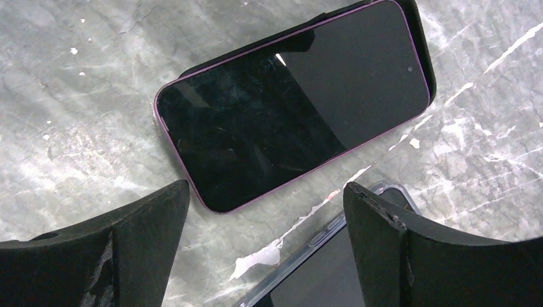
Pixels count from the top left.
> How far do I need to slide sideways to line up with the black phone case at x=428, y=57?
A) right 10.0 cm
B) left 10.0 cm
A
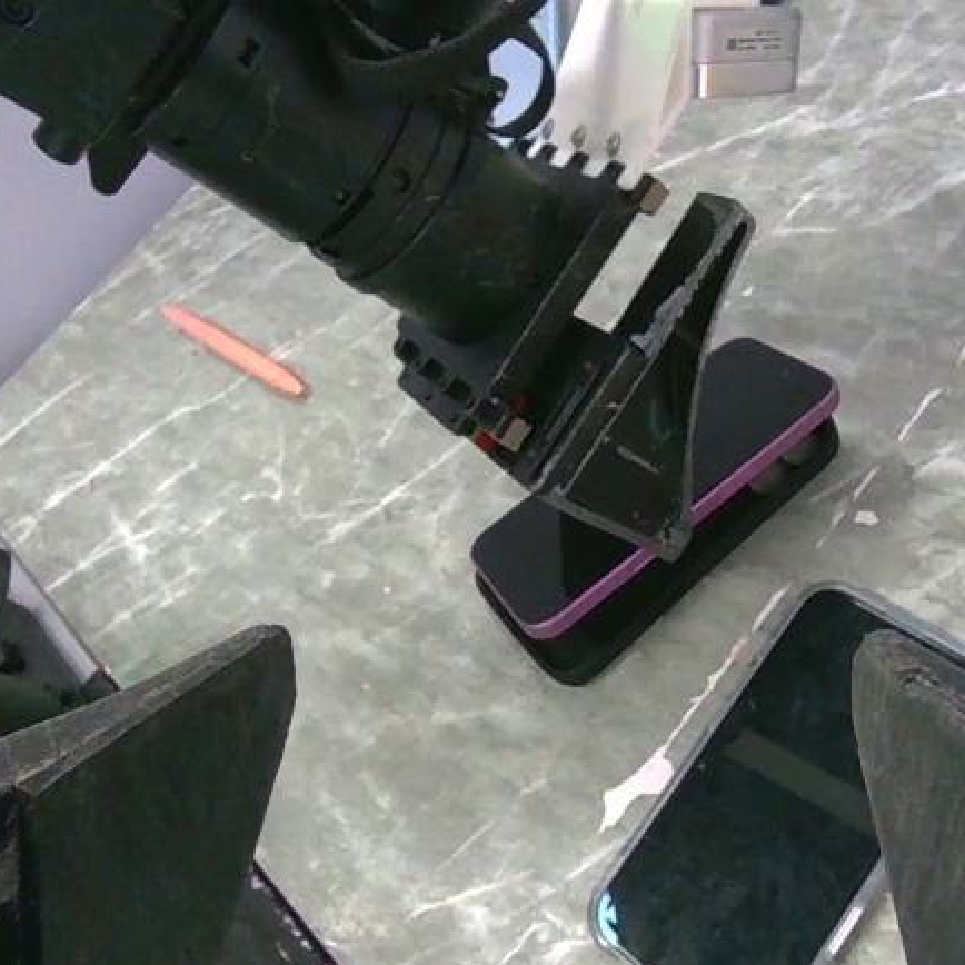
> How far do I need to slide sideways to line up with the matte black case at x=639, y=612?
Right 1.7 cm
